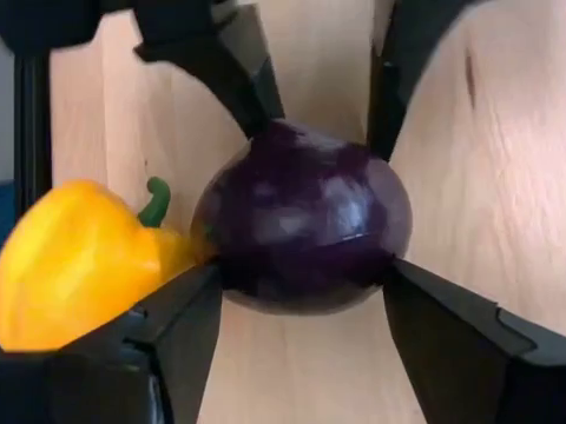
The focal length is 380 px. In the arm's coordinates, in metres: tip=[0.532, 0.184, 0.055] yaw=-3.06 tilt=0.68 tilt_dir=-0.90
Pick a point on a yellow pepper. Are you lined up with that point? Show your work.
Yellow pepper: at (80, 265)
Spot straight below the gripper: (304, 276)
Gap right in the image: about -0.068 m
Gap up in the image: about 0.004 m
Image right, in the arm's axes = (cos(yaw), sin(yaw)) = (cos(-3.06), sin(-3.06)) = (-0.997, -0.082)
Image up, in the arm's axes = (-sin(yaw), cos(yaw)) = (0.082, -0.997)
Move = gap right * image right + gap up * image up = -0.068 * (-0.997, -0.082) + 0.004 * (0.082, -0.997) = (0.068, 0.002) m
Goal = tip + move = (0.532, 0.184) + (0.068, 0.002) = (0.600, 0.186) m
Length of the move = sqrt(0.068^2 + 0.002^2) = 0.068 m
Lined up (within 0.02 m)? 0.068 >= 0.02, so no
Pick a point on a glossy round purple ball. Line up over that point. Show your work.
Glossy round purple ball: at (303, 220)
Spot straight below the gripper: (304, 276)
Gap right in the image: about 0.010 m
Gap up in the image: about 0.010 m
Image right, in the arm's axes = (cos(yaw), sin(yaw)) = (cos(-3.06), sin(-3.06)) = (-0.997, -0.082)
Image up, in the arm's axes = (-sin(yaw), cos(yaw)) = (0.082, -0.997)
Move = gap right * image right + gap up * image up = 0.010 * (-0.997, -0.082) + 0.010 * (0.082, -0.997) = (-0.009, -0.011) m
Goal = tip + move = (0.532, 0.184) + (-0.009, -0.011) = (0.523, 0.173) m
Length of the move = sqrt((-0.009)^2 + (-0.011)^2) = 0.014 m
Lined up before moving (within 0.02 m)? 0.014 < 0.02, so yes
